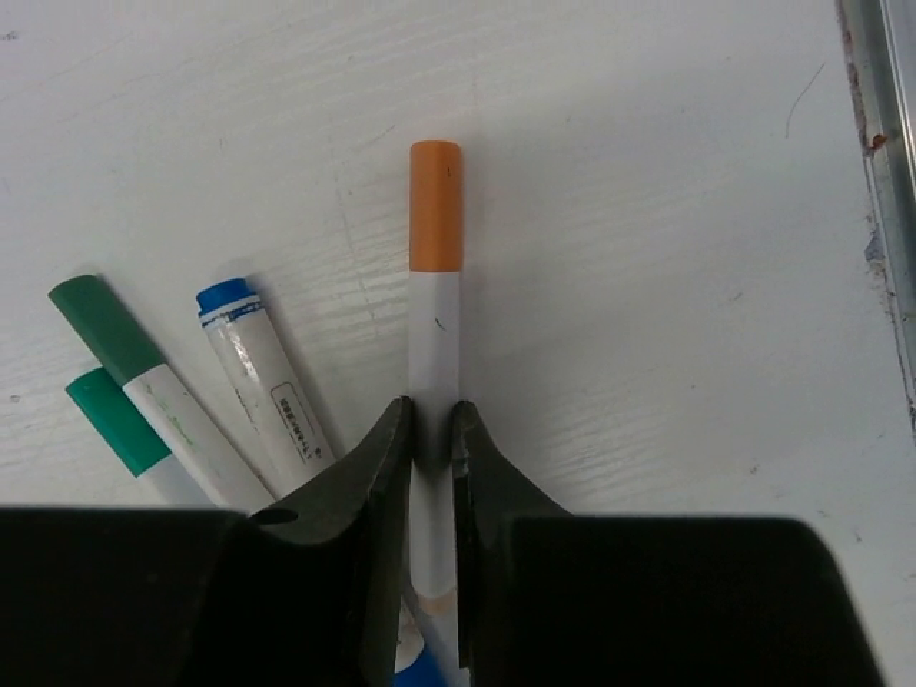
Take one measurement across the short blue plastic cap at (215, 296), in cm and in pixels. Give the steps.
Actual size ≈ 1.3 cm
Opposite edges: (197, 304), (246, 285)
Size in pixels = √((246 − 197)² + (304 − 285)²) = 53 px
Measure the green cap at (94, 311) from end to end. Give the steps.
Actual size ≈ 3.1 cm
Opposite edges: (69, 279), (143, 373)
Size in pixels = √((143 − 69)² + (373 − 279)²) = 120 px
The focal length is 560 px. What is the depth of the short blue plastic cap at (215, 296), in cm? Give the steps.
Distance from the camera = focal length × actual size / size in pixels = 560 × 1.3 / 53 = 13.7 cm
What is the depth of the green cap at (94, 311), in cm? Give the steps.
Distance from the camera = focal length × actual size / size in pixels = 560 × 3.1 / 120 = 14.5 cm
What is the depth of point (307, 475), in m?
0.14
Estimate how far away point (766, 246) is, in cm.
13.9
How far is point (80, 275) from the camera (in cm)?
14.8
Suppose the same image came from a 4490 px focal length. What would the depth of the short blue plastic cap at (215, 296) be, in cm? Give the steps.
Distance from the camera = focal length × actual size / size in pixels = 4490 × 1.3 / 53 = 110.1 cm
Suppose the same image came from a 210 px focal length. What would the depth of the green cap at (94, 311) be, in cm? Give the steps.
Distance from the camera = focal length × actual size / size in pixels = 210 × 3.1 / 120 = 5.4 cm
